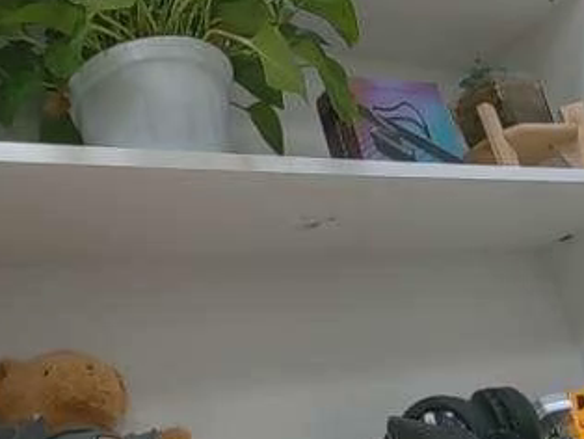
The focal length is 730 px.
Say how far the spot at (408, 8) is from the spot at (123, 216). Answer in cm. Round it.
Approx. 63 centimeters.
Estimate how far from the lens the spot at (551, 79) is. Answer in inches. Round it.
Approx. 50 inches.
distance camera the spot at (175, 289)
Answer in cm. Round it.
Approx. 87 centimeters.
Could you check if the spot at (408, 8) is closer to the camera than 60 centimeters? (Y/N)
N.
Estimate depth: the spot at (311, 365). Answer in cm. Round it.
Approx. 93 centimeters.
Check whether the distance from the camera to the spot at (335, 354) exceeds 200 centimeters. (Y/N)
N.
